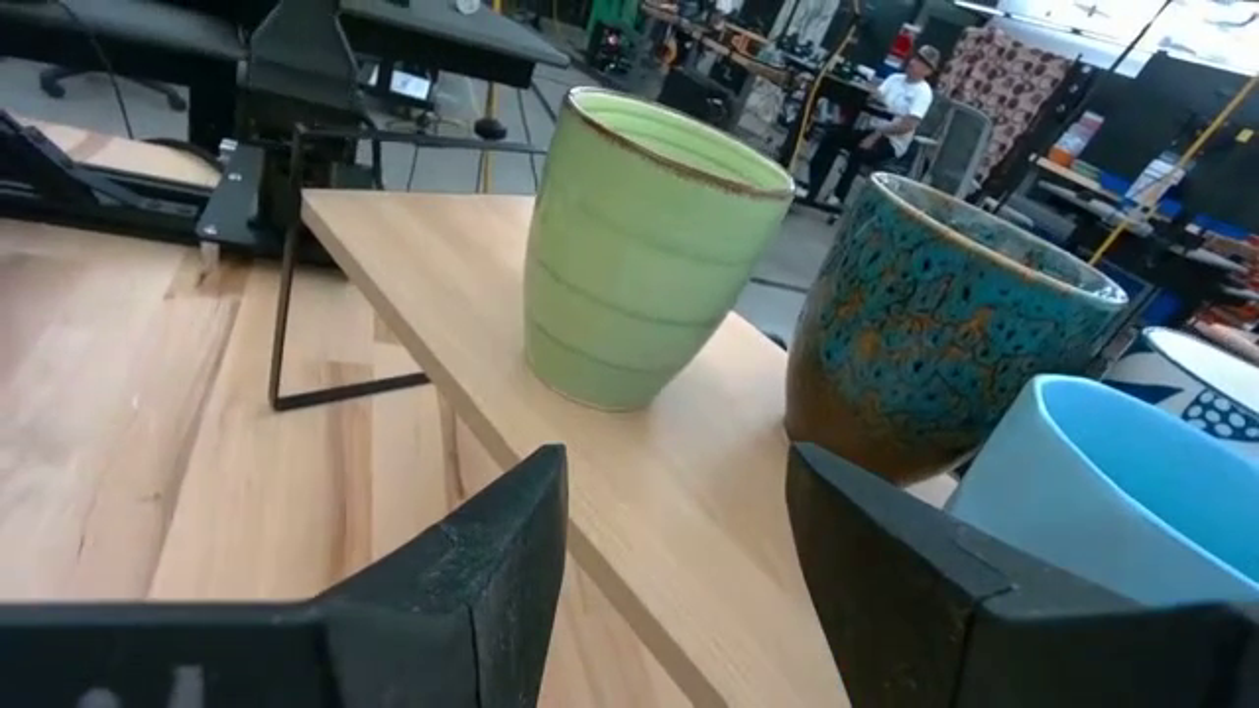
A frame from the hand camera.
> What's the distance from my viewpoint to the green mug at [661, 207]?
around 20.0 centimetres
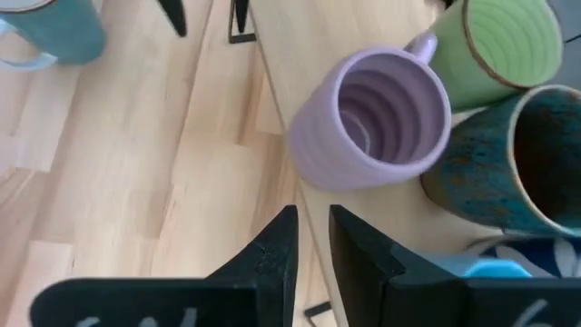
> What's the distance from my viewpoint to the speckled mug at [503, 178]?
around 18.0 centimetres
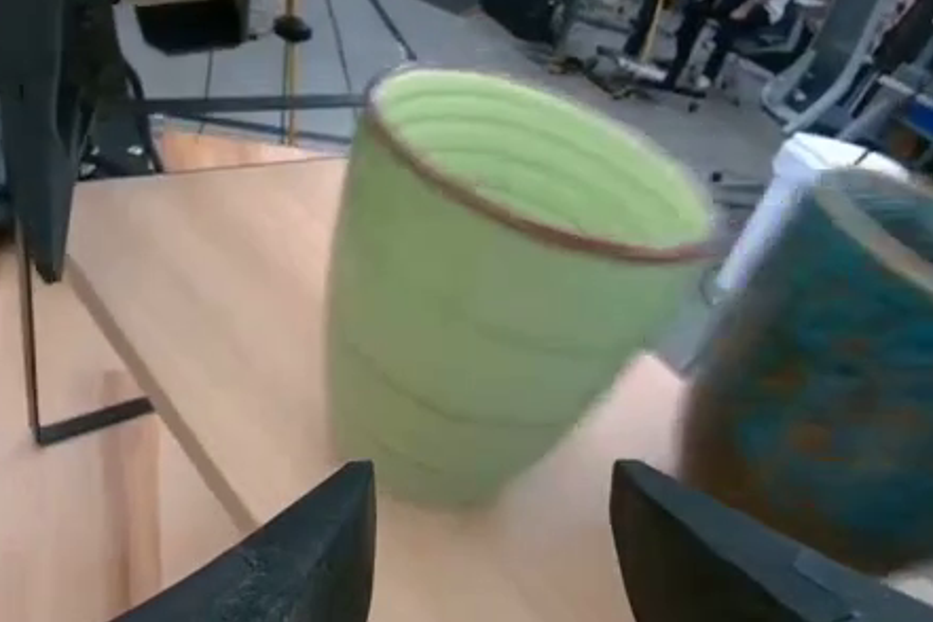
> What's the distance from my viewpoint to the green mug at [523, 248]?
around 13.5 centimetres
